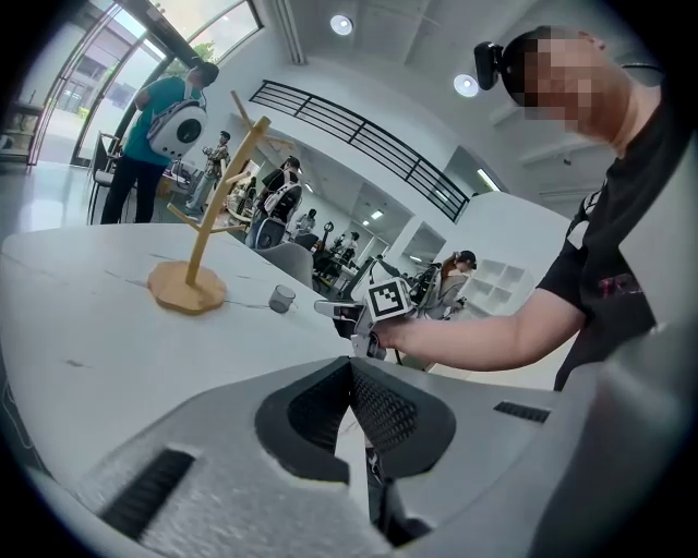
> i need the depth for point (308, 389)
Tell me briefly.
About 66 millimeters from the camera.
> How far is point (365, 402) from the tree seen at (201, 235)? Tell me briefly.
Best guess: 335 millimeters.
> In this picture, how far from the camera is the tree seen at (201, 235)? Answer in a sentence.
The depth is 226 millimeters.
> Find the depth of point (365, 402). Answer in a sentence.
It's about 82 millimeters away.
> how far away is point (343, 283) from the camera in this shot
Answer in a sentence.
I'd say 3578 millimeters.
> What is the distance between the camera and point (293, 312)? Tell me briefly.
Roughly 431 millimeters from the viewpoint.
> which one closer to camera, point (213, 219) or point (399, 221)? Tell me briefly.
Point (213, 219), by the look of it.
